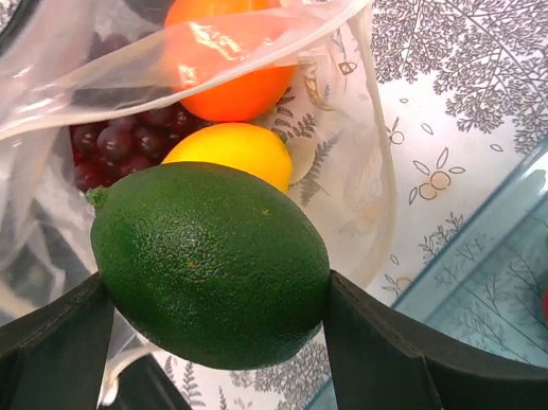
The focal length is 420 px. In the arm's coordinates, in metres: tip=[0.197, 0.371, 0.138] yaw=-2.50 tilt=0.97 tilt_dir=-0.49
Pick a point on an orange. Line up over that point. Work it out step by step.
Orange: at (204, 49)
Where the gripper would land: (220, 282)
Gap right in the picture ~ -0.033 m
Gap up in the picture ~ 0.102 m
Picture right, in the arm's axes = (cos(yaw), sin(yaw)) = (cos(-2.50), sin(-2.50)) = (-0.801, -0.598)
Picture up, in the arm's axes = (-sin(yaw), cos(yaw)) = (0.598, -0.801)
Move = gap right * picture right + gap up * picture up = -0.033 * (-0.801, -0.598) + 0.102 * (0.598, -0.801) = (0.087, -0.062) m
New position = tip + move = (0.197, 0.371) + (0.087, -0.062) = (0.284, 0.309) m
Length of the move = sqrt(0.087**2 + (-0.062)**2) = 0.107 m
Lined up to begin with (within 0.02 m)? 0.107 >= 0.02, so no
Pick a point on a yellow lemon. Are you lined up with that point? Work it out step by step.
Yellow lemon: at (252, 149)
Where the gripper would land: (220, 282)
Gap right in the picture ~ -0.021 m (as if seen from straight overhead; perspective puts the point's pixel right of the landing spot)
Gap up in the picture ~ 0.058 m
Picture right, in the arm's axes = (cos(yaw), sin(yaw)) = (cos(-2.50), sin(-2.50)) = (-0.801, -0.598)
Picture up, in the arm's axes = (-sin(yaw), cos(yaw)) = (0.598, -0.801)
Move = gap right * picture right + gap up * picture up = -0.021 * (-0.801, -0.598) + 0.058 * (0.598, -0.801) = (0.052, -0.034) m
New position = tip + move = (0.197, 0.371) + (0.052, -0.034) = (0.249, 0.337) m
Length of the move = sqrt(0.052**2 + (-0.034)**2) = 0.062 m
Lined up (within 0.02 m)? 0.062 >= 0.02, so no
